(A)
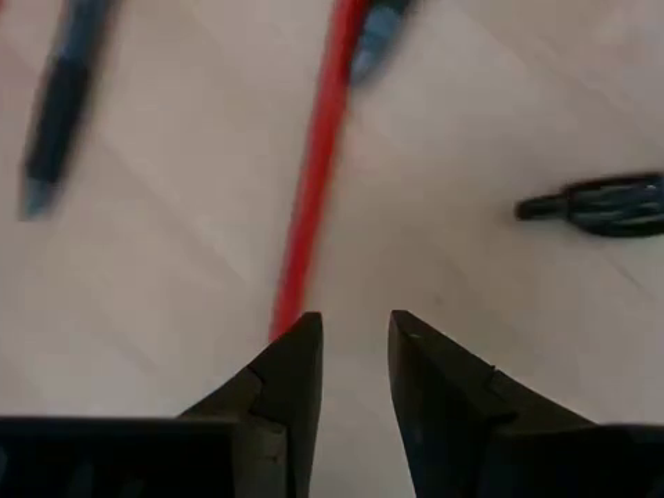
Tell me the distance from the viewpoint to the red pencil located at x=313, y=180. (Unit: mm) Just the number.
129
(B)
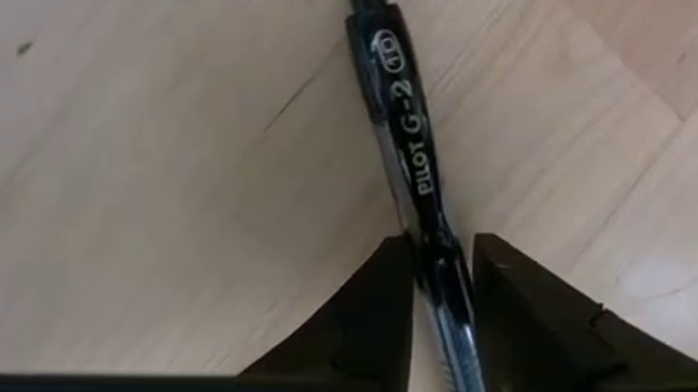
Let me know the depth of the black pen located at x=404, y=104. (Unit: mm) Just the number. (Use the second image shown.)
85
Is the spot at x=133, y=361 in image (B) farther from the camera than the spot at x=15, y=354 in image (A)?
No
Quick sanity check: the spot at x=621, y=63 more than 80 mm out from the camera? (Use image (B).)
Yes
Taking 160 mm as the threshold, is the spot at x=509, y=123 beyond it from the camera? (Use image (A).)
No
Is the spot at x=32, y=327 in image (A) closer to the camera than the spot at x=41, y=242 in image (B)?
No
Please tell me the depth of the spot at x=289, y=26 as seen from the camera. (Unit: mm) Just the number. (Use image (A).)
126
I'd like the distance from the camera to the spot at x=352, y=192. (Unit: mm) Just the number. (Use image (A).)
127
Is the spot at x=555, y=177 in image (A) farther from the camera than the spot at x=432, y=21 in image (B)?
Yes
